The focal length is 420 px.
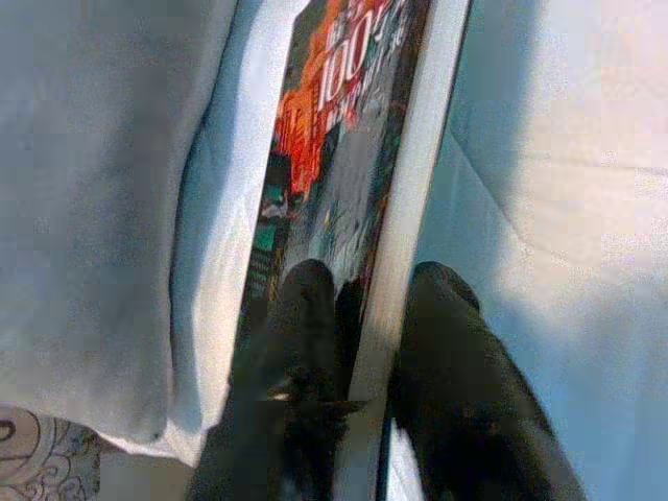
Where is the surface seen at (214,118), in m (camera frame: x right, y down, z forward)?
(-0.072, -0.081, 0.264)

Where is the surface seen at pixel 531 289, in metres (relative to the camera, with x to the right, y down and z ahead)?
(0.063, 0.013, 0.133)

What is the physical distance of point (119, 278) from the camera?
22.1 centimetres

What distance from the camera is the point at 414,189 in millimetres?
84

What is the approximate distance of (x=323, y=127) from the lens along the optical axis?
0.164 m

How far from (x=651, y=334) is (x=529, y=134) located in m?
0.071

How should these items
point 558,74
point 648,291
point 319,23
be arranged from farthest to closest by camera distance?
1. point 319,23
2. point 558,74
3. point 648,291

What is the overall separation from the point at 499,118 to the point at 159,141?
0.582 ft

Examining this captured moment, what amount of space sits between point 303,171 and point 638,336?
5.01 inches

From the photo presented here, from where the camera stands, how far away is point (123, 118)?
215 mm

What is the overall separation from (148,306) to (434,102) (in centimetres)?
20.4

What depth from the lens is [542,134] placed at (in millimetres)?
142

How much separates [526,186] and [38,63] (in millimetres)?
216

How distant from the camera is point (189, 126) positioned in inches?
10.19

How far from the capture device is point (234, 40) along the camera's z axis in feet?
0.880

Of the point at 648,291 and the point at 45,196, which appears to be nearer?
the point at 648,291

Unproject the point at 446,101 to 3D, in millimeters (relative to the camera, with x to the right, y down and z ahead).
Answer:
(24, -31, 89)

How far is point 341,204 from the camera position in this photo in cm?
12.2

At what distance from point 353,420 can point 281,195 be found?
14.5cm

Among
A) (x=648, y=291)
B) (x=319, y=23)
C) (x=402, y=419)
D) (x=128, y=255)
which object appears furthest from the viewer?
(x=128, y=255)

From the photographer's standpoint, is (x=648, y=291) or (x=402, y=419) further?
(x=648, y=291)

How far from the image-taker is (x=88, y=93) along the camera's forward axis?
0.203 m
